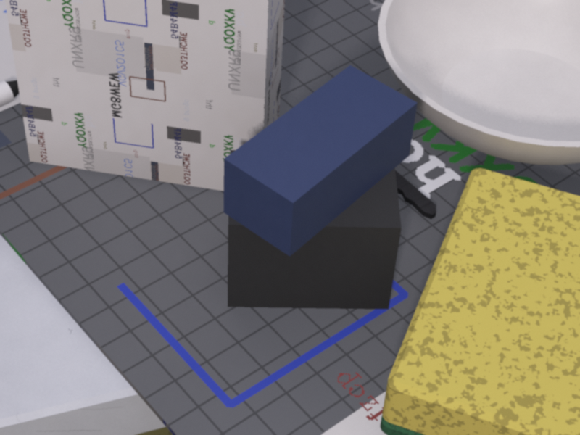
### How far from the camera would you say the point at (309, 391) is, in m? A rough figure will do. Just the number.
0.41

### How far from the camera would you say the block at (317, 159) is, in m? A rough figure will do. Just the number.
0.39

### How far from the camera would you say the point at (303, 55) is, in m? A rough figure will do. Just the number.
0.53

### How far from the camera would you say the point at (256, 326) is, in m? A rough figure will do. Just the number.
0.43

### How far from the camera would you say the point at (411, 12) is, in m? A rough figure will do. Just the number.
0.52

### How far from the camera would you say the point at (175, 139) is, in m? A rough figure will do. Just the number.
0.46

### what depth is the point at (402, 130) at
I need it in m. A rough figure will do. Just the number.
0.41

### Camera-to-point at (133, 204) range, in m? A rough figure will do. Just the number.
0.47

